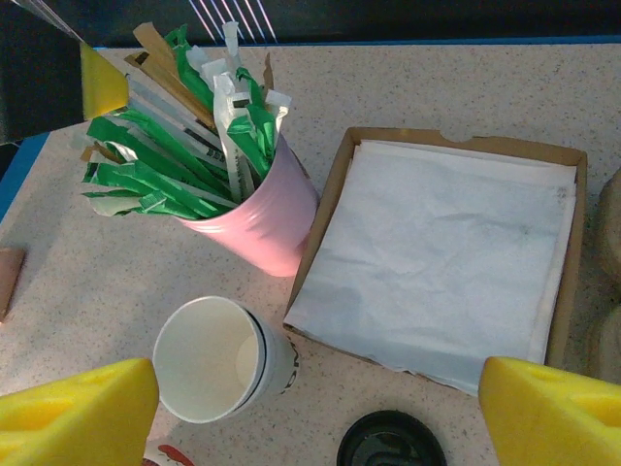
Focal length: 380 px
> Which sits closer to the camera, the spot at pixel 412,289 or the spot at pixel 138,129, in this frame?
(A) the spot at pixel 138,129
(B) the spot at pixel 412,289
(A) the spot at pixel 138,129
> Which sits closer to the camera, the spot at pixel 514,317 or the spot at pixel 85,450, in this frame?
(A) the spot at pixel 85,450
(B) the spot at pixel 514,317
(A) the spot at pixel 85,450
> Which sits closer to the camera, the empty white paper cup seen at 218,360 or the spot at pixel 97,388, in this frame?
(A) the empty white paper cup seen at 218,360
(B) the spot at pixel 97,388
(B) the spot at pixel 97,388
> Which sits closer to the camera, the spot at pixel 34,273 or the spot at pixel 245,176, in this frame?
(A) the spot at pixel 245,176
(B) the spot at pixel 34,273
(A) the spot at pixel 245,176
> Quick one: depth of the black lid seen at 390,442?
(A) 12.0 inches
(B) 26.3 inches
(A) 12.0 inches
